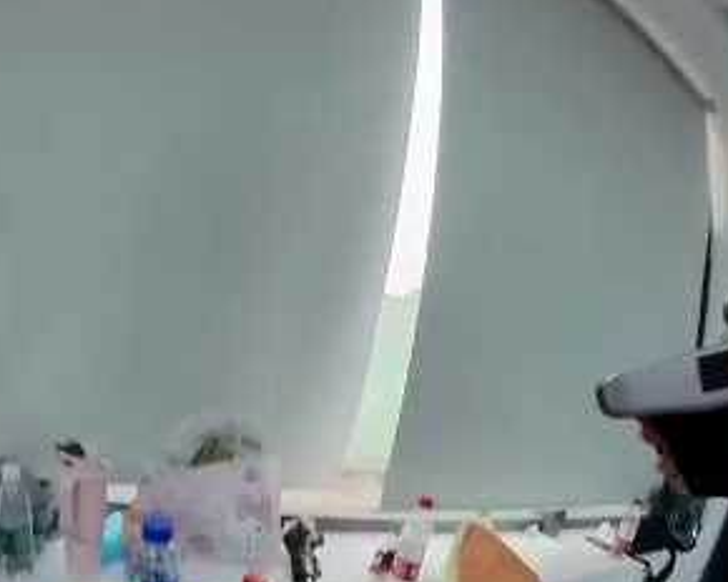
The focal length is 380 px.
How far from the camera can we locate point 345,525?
935mm

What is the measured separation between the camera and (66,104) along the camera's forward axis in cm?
68.4

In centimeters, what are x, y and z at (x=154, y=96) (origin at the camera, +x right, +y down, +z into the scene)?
(-42.3, -46.2, 77.0)

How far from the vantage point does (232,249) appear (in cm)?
82.9

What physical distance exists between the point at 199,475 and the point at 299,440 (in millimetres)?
304

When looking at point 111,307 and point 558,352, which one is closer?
point 111,307

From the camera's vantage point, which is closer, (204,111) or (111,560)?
(111,560)

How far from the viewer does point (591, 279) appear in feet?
4.145

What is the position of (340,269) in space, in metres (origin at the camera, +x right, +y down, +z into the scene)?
(-0.055, -0.051, 0.942)

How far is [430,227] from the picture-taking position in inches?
39.11

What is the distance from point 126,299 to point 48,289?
17.5 centimetres

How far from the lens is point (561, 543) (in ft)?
3.810

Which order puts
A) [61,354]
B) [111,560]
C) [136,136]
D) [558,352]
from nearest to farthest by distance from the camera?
[111,560] < [61,354] < [136,136] < [558,352]

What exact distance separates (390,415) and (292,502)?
13.85 inches

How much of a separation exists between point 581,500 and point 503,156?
117.9cm

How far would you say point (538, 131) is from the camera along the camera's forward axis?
1.188m

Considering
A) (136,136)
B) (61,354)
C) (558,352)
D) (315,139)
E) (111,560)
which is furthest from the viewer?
(558,352)

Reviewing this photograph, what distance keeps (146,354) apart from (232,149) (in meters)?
0.500

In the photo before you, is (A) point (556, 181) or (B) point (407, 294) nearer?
(B) point (407, 294)

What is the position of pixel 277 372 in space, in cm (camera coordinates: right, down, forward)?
(-19.8, 18.6, 86.2)

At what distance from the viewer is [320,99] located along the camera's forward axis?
93.8cm

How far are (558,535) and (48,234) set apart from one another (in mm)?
1826

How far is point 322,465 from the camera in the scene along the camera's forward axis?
2.968ft
